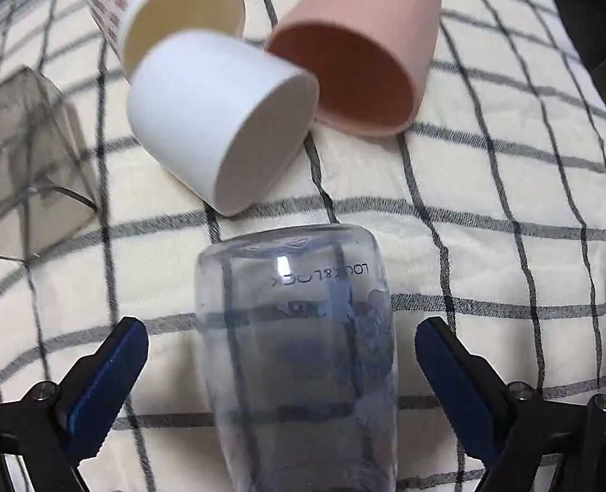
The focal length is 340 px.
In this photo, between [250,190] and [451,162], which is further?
[451,162]

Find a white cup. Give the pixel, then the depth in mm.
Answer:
[219,122], 103 mm

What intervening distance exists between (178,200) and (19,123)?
9.7cm

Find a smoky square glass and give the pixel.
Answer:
(20, 166)

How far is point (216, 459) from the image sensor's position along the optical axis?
0.483 feet

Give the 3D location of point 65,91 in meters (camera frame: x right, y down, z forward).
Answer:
(-0.160, -0.103, 0.172)

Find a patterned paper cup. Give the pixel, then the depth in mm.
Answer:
(169, 5), 114 mm

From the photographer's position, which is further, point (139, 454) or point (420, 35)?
point (139, 454)

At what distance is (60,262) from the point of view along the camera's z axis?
0.16 metres

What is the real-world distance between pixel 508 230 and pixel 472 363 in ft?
0.37

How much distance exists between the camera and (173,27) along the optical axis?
0.12 metres

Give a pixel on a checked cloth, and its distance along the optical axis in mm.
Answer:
[507, 205], 168 mm

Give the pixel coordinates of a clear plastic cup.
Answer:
(302, 376)

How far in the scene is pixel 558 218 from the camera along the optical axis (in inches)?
6.62

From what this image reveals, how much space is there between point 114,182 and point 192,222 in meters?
0.05

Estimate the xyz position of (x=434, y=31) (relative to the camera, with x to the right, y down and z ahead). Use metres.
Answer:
(0.065, -0.101, 0.131)

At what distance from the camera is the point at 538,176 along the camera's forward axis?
17.1 centimetres

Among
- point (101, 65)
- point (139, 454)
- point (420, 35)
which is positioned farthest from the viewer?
point (101, 65)

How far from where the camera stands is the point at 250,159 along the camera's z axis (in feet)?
0.41

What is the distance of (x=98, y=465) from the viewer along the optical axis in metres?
0.14

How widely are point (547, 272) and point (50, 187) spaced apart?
268 mm

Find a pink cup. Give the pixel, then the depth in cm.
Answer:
(363, 39), 10.5 cm

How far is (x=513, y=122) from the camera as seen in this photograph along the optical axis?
6.88 inches
